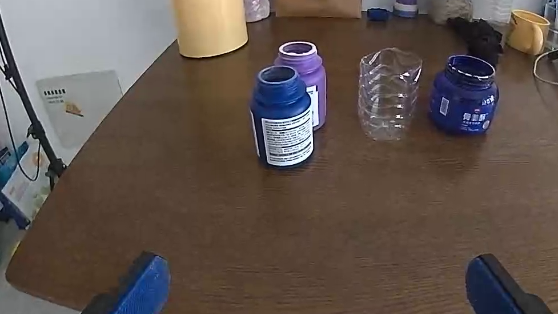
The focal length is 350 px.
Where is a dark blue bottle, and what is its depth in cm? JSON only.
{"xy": [282, 108], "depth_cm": 33.1}
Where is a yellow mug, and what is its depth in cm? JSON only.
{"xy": [529, 28], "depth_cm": 60.1}
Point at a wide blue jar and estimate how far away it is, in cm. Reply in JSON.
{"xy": [466, 92], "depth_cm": 38.0}
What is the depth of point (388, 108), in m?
0.376
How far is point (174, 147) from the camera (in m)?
0.409
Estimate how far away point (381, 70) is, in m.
0.365
